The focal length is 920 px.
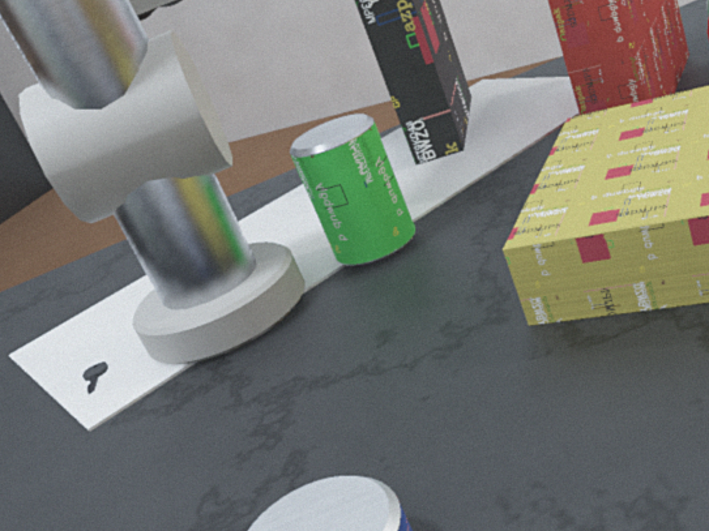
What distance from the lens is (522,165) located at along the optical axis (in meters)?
0.852

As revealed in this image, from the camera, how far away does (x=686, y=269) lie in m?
0.526

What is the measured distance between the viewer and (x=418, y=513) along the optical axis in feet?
1.521

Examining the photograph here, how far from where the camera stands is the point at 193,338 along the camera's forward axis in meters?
0.713

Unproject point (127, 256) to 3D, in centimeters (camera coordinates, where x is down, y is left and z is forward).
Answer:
(-1.0, 25.8, 106.6)

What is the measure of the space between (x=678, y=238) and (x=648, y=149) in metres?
0.120

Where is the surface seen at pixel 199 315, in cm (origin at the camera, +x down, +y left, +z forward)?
(3.9, 12.0, 71.7)

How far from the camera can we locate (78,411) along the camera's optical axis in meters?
0.729

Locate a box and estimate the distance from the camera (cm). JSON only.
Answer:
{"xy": [619, 17], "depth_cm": 74.4}

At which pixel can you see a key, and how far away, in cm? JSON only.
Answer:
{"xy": [94, 375], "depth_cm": 77.4}

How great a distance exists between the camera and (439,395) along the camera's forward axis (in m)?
0.555

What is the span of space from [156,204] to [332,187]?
0.451 ft

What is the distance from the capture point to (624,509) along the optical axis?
1.342 ft

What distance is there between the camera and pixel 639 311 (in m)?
0.552
